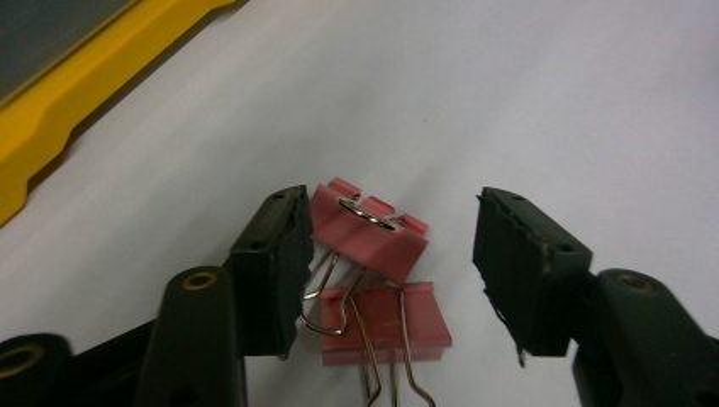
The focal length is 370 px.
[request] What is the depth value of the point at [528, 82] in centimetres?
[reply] approx. 17.0 cm
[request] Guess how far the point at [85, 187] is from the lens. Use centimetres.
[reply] approx. 14.5 cm
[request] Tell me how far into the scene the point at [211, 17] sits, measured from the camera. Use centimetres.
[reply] approx. 17.0 cm
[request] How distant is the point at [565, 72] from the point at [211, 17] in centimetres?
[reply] approx. 16.8 cm
